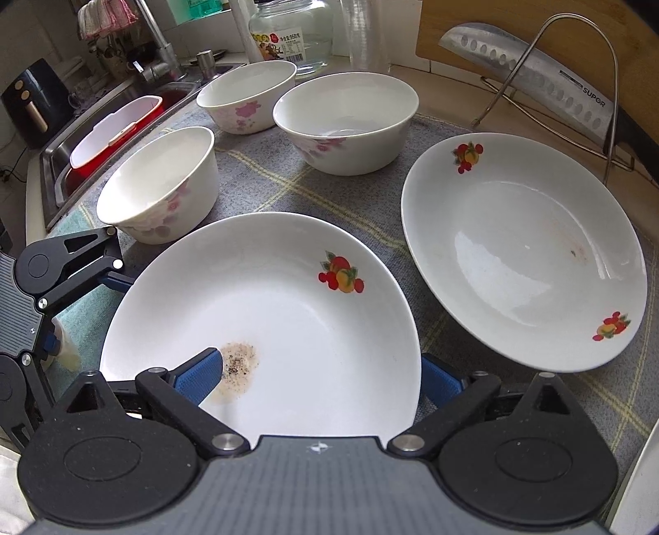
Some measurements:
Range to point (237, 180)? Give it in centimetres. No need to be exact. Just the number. 27
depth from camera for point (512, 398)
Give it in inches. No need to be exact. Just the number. 3
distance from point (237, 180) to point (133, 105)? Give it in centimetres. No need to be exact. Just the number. 46
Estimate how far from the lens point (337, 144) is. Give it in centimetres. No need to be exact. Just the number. 18
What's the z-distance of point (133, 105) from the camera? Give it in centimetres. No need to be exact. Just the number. 48
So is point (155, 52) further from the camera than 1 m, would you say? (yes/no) No
